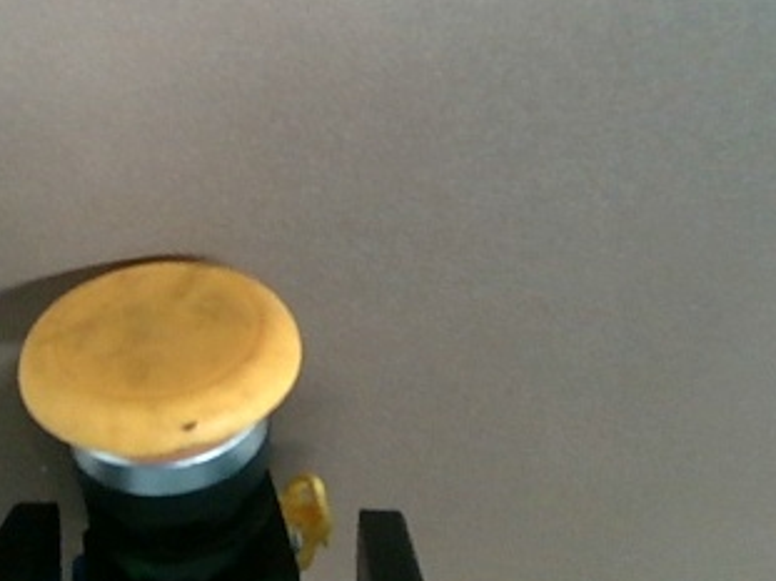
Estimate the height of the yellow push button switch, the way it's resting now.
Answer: 0.029 m
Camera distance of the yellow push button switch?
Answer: 0.133 m
